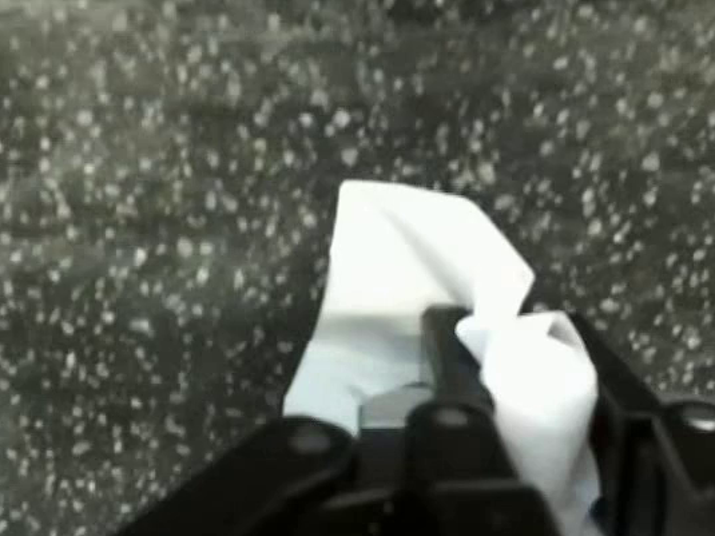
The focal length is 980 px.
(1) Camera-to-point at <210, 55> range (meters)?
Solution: 0.161 meters
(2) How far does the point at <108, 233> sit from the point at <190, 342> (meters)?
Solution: 0.026 meters
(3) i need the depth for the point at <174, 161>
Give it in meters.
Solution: 0.168 meters
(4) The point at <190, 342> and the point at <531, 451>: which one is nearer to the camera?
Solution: the point at <531, 451>
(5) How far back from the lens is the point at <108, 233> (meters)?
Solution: 0.173 meters
